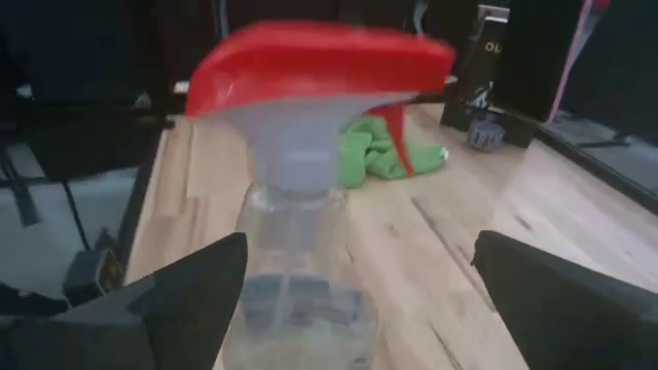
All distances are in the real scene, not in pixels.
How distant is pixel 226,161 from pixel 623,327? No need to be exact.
Approximately 534 millimetres.
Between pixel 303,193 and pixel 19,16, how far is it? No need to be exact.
Roughly 712 millimetres.
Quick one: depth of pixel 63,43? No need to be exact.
Roughly 584 millimetres.
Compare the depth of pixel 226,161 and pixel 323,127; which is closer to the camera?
It looks like pixel 323,127 is nearer.
